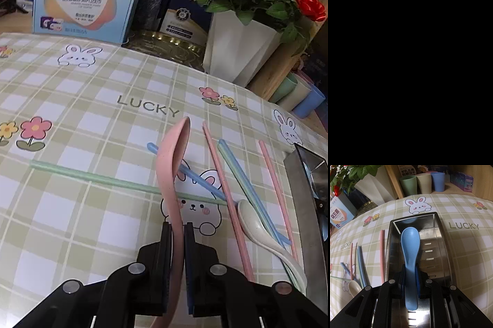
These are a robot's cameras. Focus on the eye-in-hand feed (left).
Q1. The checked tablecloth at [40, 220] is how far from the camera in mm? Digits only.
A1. 167

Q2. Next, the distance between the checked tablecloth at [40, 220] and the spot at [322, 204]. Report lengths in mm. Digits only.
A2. 333

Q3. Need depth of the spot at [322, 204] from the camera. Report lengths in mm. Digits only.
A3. 226

